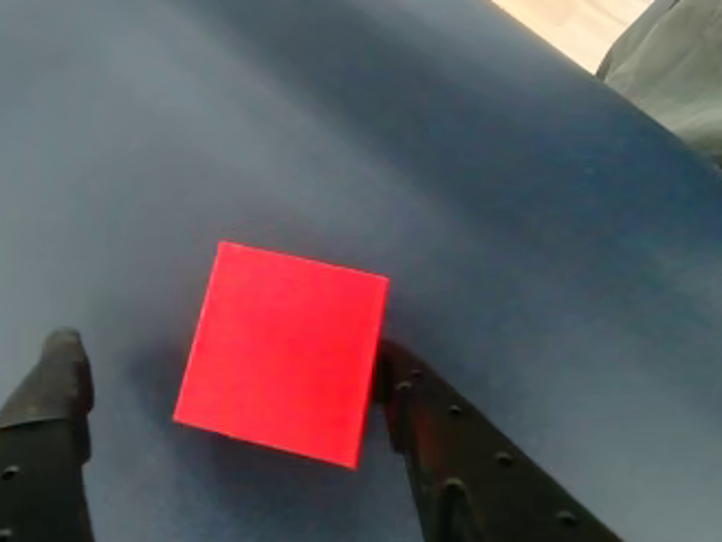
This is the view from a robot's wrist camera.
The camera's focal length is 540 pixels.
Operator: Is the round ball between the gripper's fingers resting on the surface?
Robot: The object between the fingers is not a round ball but a block with a square face.
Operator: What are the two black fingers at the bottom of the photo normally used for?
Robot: Gripping and holding objects
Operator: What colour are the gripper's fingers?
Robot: Black
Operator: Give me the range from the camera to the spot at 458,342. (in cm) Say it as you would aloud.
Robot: Fifteen centimetres
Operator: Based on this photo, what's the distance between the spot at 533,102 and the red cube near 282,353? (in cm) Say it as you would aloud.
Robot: Eleven centimetres
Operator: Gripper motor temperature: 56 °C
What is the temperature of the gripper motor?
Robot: The gripper motor temperature is 56 °C.
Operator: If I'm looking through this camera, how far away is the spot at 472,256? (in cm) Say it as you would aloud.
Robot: Sixteen centimetres
